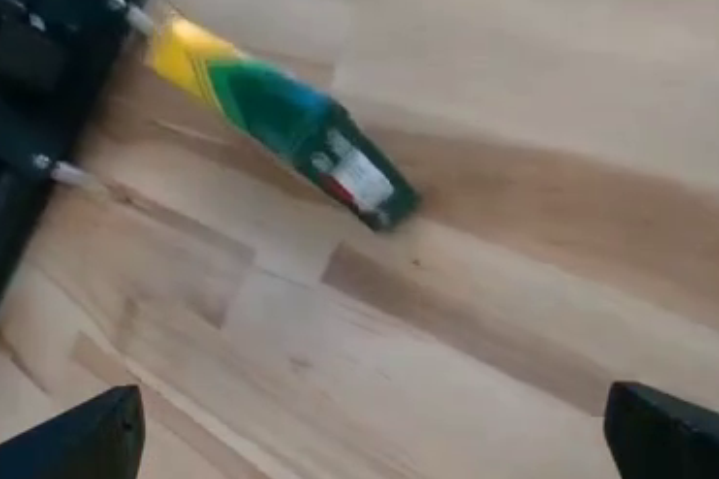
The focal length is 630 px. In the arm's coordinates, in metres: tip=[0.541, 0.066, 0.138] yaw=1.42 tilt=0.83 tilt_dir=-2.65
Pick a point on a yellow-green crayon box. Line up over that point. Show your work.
Yellow-green crayon box: pixel (281, 115)
Where the gripper would land: (570, 446)
Gap right in the image ≈ -0.066 m
Gap up in the image ≈ 0.109 m
Image right, in the arm's axes = (cos(yaw), sin(yaw)) = (cos(1.42), sin(1.42)) = (0.150, 0.989)
Image up, in the arm's axes = (-sin(yaw), cos(yaw)) = (-0.989, 0.150)
Move = gap right * image right + gap up * image up = -0.066 * (0.150, 0.989) + 0.109 * (-0.989, 0.150) = (-0.118, -0.049) m
Target = tip + move = (0.541, 0.066) + (-0.118, -0.049) = (0.423, 0.017) m
Length of the move = sqrt((-0.118)^2 + (-0.049)^2) = 0.128 m
Lined up to begin with (within 0.02 m)? 0.128 >= 0.02, so no
